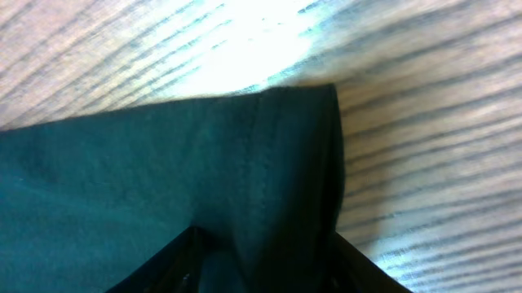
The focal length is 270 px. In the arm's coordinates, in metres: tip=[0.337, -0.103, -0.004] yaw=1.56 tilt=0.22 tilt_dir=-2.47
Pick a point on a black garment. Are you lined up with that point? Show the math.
Black garment: at (222, 165)
Spot straight below the gripper: (258, 242)
Gap right in the picture: about -0.012 m
Gap up in the picture: about 0.028 m
Picture right, in the arm's axes = (cos(yaw), sin(yaw)) = (cos(1.56), sin(1.56)) = (0.011, 1.000)
Picture up, in the arm's axes = (-sin(yaw), cos(yaw)) = (-1.000, 0.011)
Move = gap right * picture right + gap up * picture up = -0.012 * (0.011, 1.000) + 0.028 * (-1.000, 0.011) = (-0.028, -0.012) m
New position = tip + move = (0.337, -0.103) + (-0.028, -0.012) = (0.309, -0.115) m
Length of the move = sqrt((-0.028)^2 + (-0.012)^2) = 0.030 m
Lined up (within 0.02 m)? 0.030 >= 0.02, so no
